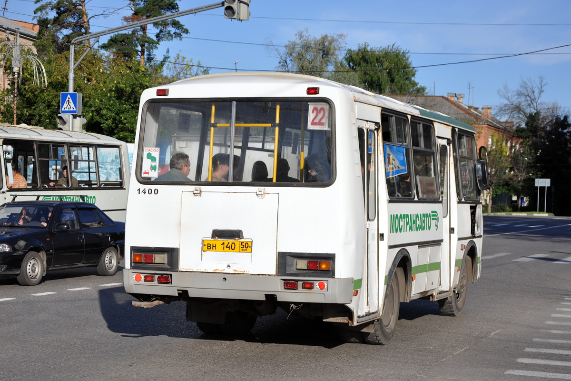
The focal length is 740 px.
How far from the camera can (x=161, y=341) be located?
8375 millimetres

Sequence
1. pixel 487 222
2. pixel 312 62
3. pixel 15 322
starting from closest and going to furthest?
pixel 15 322, pixel 487 222, pixel 312 62

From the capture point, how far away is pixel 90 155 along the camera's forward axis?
2109 centimetres

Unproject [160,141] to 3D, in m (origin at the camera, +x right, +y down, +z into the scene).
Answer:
(-1.31, -0.52, 7.75)

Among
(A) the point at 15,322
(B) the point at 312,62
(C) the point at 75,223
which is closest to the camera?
(A) the point at 15,322

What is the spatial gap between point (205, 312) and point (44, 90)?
33.5 m

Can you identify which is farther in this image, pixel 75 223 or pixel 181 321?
pixel 75 223

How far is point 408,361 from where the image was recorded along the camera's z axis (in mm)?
7566

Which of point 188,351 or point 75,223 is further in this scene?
point 75,223

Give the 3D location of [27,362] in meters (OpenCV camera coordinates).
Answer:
(-2.50, 1.67, 7.20)

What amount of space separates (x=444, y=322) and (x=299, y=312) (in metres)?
3.89

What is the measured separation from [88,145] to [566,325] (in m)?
14.6

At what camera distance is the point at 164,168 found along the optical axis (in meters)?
7.67

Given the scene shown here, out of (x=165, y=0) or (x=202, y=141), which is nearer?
(x=202, y=141)

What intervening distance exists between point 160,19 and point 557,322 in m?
13.3

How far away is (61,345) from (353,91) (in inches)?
164

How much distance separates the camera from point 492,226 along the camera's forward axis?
4281 cm

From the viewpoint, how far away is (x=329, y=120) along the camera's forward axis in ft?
23.6

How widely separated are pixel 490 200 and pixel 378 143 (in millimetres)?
71645

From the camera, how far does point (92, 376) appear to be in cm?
659

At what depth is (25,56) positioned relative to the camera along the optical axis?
2588 cm

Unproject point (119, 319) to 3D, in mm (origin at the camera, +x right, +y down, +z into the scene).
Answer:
(-2236, 1730, 9961)

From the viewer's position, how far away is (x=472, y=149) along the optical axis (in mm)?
12102
